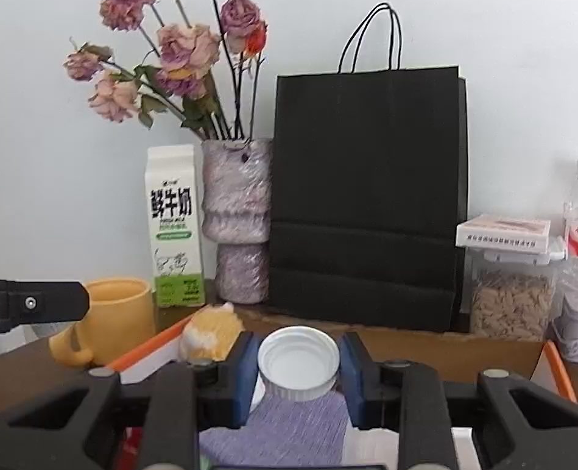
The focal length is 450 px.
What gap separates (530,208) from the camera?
1.826 ft

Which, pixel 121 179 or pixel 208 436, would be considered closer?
pixel 208 436

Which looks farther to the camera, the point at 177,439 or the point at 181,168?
the point at 181,168

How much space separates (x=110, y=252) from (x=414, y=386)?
0.977 meters

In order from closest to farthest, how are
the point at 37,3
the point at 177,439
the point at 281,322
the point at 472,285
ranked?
the point at 177,439
the point at 281,322
the point at 472,285
the point at 37,3

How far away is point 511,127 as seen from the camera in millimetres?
549

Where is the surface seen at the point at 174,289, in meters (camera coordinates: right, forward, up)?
(-0.169, 0.652, -0.081)

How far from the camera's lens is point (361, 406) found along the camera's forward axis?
0.092 metres

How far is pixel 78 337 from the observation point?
449 mm

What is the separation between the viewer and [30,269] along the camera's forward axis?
116.7cm

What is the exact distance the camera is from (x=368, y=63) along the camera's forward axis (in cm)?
61.9

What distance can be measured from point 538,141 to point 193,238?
0.502 meters

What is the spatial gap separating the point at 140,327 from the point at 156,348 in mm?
121

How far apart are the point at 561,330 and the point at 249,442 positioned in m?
0.393

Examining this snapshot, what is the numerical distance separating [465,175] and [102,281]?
46.5 centimetres

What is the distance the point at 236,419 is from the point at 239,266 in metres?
0.577

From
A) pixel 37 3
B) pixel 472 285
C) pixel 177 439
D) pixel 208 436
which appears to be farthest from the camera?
pixel 37 3

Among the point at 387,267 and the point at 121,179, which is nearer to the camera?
the point at 387,267

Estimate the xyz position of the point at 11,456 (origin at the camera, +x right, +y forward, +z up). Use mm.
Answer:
(-42, 53, -33)

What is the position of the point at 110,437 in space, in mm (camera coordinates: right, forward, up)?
(-34, 76, -39)

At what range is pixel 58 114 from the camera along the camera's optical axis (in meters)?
0.993

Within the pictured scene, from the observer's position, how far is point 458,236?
44.2 cm

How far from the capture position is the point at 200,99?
61.0 cm
